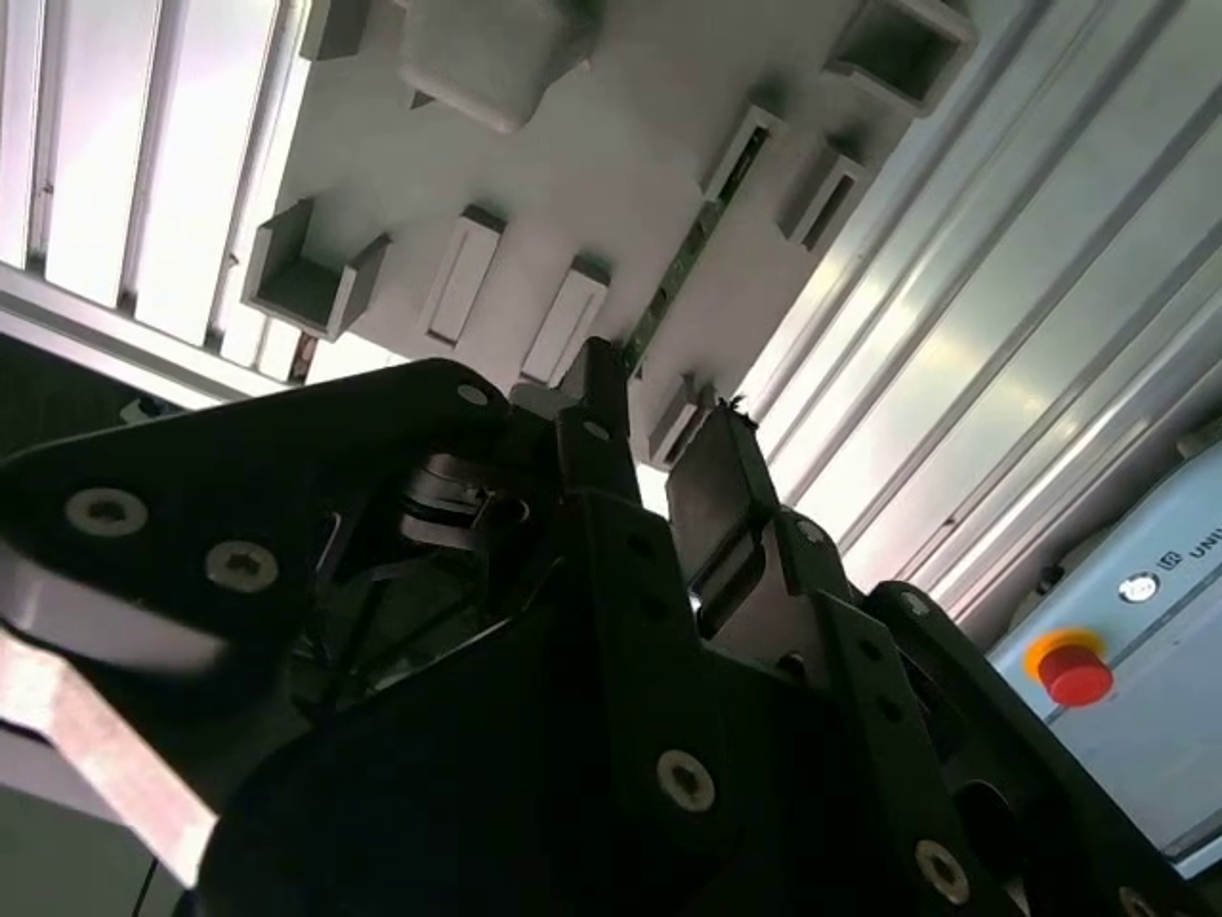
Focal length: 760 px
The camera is 30.6 centimeters above the tabletop.
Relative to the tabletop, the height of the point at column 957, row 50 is 4.2 centimeters.
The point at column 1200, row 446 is 2.9 centimeters above the tabletop.
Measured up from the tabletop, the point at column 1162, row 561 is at 4.3 centimeters.
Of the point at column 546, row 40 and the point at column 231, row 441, the point at column 231, row 441 is higher.
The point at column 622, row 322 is 0.0 centimeters above the tabletop.
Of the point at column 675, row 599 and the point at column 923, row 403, the point at column 675, row 599 is higher.
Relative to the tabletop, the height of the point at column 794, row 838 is 26.4 centimeters.
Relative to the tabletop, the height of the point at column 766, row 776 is 25.8 centimeters.
